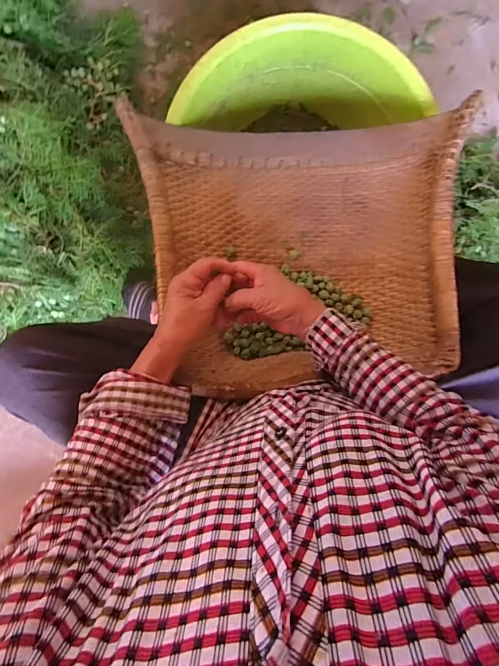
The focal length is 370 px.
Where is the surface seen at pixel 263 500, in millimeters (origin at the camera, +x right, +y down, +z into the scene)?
(10, 117, 260)

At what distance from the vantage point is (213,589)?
0.212 meters

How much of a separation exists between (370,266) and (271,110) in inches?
15.39

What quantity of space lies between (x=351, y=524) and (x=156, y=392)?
0.246m

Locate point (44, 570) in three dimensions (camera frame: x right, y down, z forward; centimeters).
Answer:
(-14.3, 16.6, 25.9)

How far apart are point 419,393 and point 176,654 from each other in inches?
10.86

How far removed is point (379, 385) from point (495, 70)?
870 millimetres

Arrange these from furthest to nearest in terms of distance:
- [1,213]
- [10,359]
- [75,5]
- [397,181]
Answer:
1. [75,5]
2. [1,213]
3. [397,181]
4. [10,359]

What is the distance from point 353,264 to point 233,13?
2.069 ft

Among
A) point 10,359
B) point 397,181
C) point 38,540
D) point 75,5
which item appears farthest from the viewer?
point 75,5

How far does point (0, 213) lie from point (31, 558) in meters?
0.603

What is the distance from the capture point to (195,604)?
209mm

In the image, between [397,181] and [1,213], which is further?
[1,213]

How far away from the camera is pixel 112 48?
2.465 feet

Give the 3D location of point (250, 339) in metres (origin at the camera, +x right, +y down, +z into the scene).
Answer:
(0.002, 0.010, 0.578)

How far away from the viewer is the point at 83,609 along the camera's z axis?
0.757 feet

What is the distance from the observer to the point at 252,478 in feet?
0.954

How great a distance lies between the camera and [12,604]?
0.774 ft

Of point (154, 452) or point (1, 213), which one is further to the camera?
point (1, 213)

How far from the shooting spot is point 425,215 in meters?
0.546

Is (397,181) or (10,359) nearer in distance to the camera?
(10,359)

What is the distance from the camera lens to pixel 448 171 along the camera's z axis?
0.527 m

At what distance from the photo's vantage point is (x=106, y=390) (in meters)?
0.387
